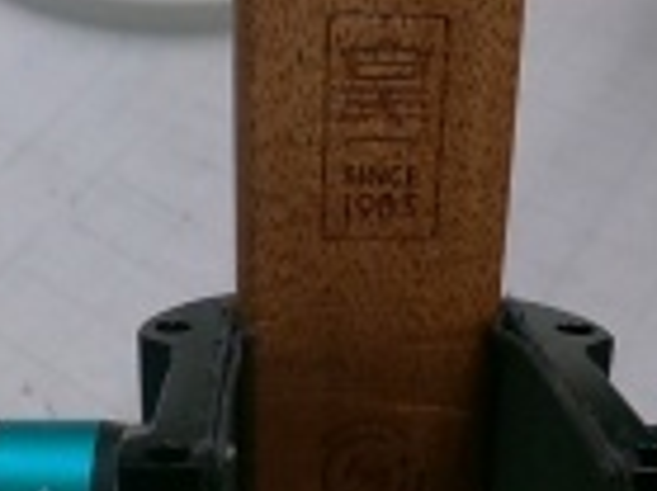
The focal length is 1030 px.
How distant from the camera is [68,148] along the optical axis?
11.96 inches

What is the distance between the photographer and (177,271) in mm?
277

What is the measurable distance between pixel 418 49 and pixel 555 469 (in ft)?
0.134

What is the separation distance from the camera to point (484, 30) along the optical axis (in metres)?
0.097

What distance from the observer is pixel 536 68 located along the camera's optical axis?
0.332 meters

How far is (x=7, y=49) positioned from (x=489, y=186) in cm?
26.9

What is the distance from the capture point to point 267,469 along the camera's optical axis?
94 mm

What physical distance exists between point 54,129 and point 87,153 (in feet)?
0.049

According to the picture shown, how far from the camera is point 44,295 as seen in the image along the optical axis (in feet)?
0.889

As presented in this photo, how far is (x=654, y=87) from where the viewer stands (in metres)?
0.329

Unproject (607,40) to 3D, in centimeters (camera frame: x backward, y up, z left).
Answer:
(-34.2, 6.5, -8.9)

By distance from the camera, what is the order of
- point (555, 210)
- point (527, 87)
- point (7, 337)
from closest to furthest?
point (7, 337)
point (555, 210)
point (527, 87)

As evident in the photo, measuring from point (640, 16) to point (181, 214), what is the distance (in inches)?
6.64

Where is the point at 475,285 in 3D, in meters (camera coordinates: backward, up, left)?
(-0.095, -0.004, -0.013)

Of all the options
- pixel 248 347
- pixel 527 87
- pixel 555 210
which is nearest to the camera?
pixel 248 347

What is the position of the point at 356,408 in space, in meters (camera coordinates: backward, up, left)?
(-0.094, -0.015, -0.002)

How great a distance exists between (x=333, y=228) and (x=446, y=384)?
0.018 metres

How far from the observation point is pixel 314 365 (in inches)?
3.69

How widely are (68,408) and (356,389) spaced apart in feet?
0.563

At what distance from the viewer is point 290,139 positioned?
0.316 feet

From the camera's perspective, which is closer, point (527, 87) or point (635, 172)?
point (635, 172)

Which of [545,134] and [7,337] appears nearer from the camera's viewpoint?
[7,337]

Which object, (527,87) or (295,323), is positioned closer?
(295,323)
